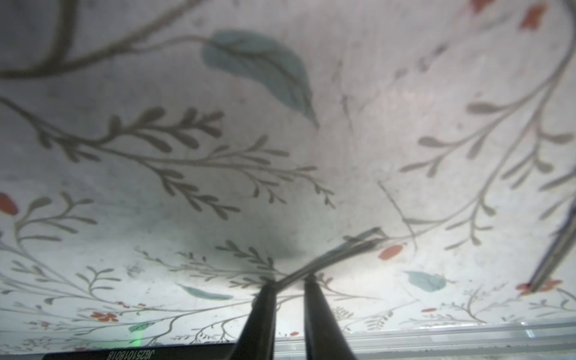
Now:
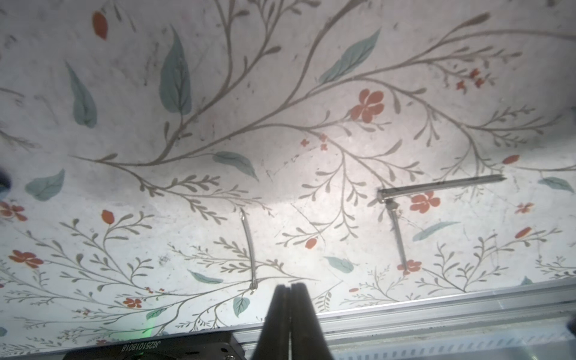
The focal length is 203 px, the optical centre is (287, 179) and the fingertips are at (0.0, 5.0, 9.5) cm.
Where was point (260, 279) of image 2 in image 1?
[290, 296]
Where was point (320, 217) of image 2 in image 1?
[428, 210]
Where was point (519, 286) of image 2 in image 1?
out of view
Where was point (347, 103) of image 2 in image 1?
out of view
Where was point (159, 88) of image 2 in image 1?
out of view
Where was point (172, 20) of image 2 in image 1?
out of view
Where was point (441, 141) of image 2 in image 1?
out of view
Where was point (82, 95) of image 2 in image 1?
out of view
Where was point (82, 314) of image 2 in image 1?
[39, 326]
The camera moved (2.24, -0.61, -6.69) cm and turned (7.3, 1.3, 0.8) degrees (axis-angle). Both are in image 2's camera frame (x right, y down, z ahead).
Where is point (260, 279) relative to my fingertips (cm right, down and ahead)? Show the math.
Same point in image 1: (290, 296)
Lens distortion: small
Corrected for the turn = (290, 296) rotated by (-7.3, -1.3, -0.8) degrees = (287, 333)
Shift in y = 333 - 279 = 54 px
Pixels from centre = 333 - 179 = 154 px
Depth = (focal length * move down - pixels from centre * move ahead) / shift = (203 * (-0.61) - 154 * (-6.69)) / 54 = (-123.83 - (-1030.26)) / 54 = 906.43 / 54 = 16.8 cm
Right of the camera ≈ -2.3 cm
Down from the camera ≈ 7.7 cm
Offset = (right, down, depth) - fingertips = (-2.3, 7.7, 16.8) - (0.0, 5.0, 9.5) = (-2.3, 2.7, 7.3) cm
If I closed now, would that point be between the fingertips? no
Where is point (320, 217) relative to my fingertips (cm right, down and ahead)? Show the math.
Same point in image 1: (428, 210)
Lens distortion: small
Corrected for the turn = (428, 210) rotated by (-7.3, -1.3, -0.8) degrees = (426, 234)
Shift in x = 426 - 320 = 106 px
Pixels from centre = 426 - 287 = 139 px
Depth = (focal length * move right - pixels from centre * move ahead) / shift = (203 * 2.24 - 139 * (-6.69)) / 106 = (454.72 - (-929.91)) / 106 = 1384.63 / 106 = 13.1 cm
Right of the camera ≈ 2.1 cm
Down from the camera ≈ 2.2 cm
Offset = (right, down, depth) - fingertips = (2.1, 2.2, 13.1) - (0.0, 5.0, 9.5) = (2.1, -2.8, 3.6) cm
If I closed now, would that point be between the fingertips? no
